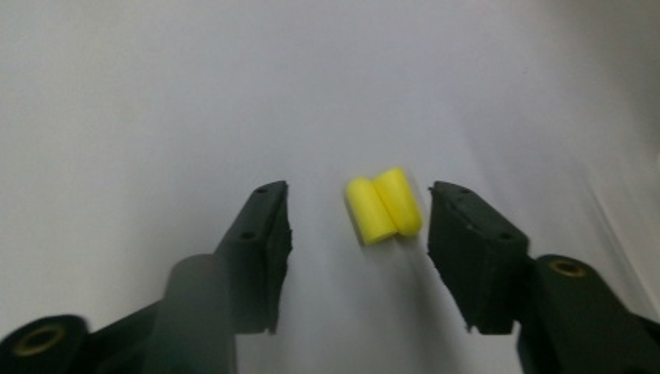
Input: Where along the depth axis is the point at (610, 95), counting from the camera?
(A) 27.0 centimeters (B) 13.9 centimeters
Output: B
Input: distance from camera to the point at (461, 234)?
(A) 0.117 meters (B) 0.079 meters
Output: B
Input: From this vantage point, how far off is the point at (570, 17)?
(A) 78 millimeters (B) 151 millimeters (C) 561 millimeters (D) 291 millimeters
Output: B
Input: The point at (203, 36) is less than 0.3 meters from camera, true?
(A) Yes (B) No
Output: A
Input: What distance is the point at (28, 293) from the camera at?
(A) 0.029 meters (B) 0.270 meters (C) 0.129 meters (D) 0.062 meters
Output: C
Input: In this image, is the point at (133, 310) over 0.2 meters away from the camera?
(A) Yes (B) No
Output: B
